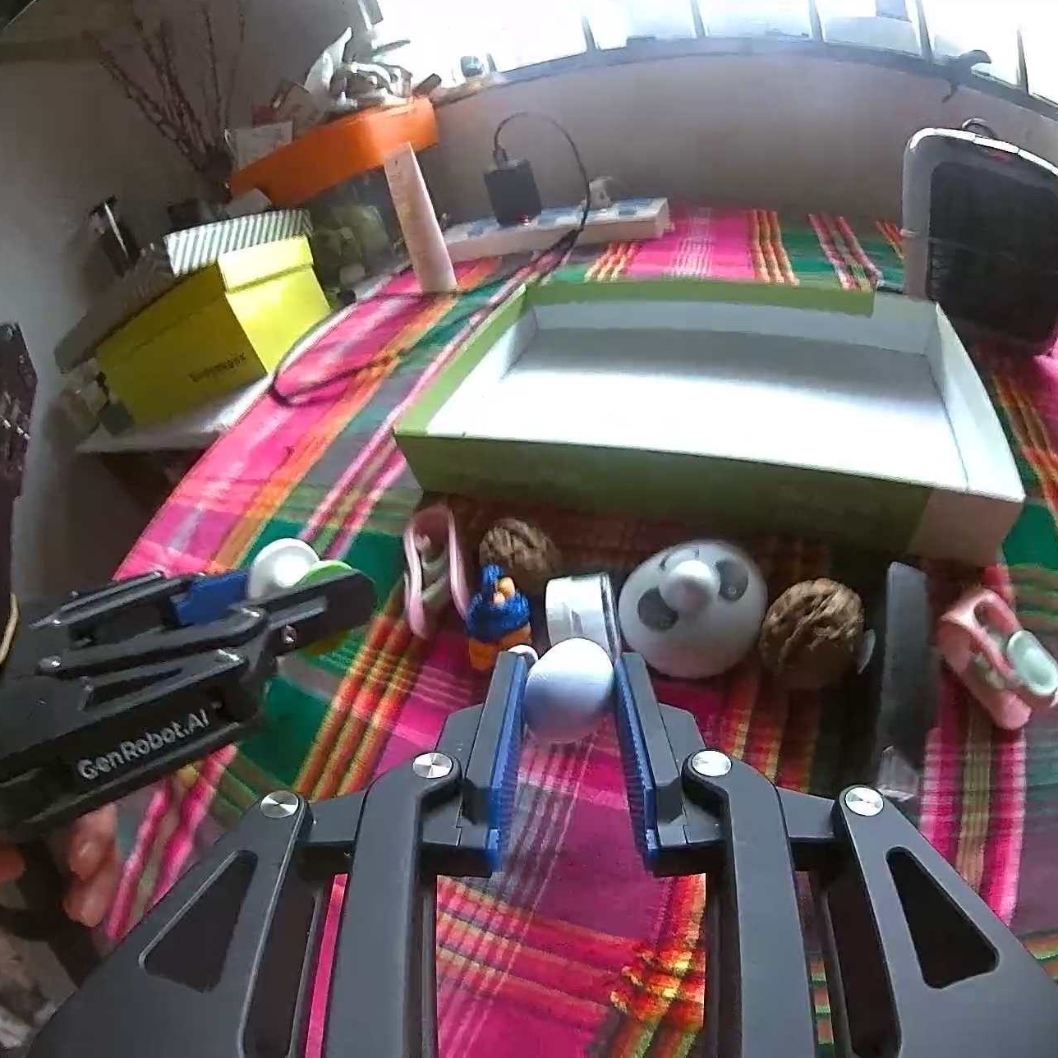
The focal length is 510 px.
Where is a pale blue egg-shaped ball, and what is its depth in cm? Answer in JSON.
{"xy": [570, 687], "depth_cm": 10.8}
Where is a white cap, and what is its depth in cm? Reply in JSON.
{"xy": [581, 603], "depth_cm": 14.1}
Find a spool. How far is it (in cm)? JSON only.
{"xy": [289, 566], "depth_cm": 15.8}
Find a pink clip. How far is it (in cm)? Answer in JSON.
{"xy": [433, 566], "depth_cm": 17.9}
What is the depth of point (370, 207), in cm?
49.2
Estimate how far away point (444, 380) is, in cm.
22.6
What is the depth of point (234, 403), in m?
0.384
